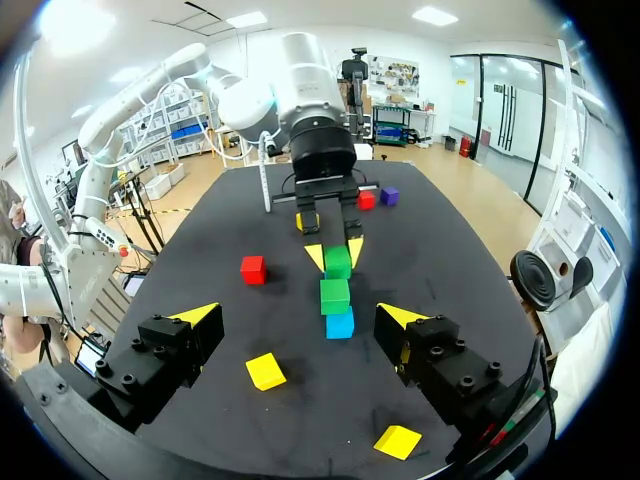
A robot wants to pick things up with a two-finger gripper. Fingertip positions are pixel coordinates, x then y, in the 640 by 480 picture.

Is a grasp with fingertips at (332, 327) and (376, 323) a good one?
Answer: No

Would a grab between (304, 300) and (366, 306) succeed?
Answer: Yes

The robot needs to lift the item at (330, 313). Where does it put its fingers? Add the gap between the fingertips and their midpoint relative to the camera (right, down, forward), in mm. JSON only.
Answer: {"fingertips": [[311, 313], [360, 309]], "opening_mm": 56, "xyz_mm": [35, 91, 229]}

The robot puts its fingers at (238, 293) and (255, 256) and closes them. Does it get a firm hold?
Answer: Yes

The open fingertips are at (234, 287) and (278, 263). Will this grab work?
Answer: Yes

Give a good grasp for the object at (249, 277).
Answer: [[239, 274], [272, 273]]

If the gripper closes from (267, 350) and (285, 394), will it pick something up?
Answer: Yes

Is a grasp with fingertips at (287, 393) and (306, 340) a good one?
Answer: No

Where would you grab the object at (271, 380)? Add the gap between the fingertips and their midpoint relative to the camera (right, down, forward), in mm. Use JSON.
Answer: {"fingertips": [[247, 383], [290, 366]], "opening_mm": 52, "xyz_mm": [-40, 155, 189]}

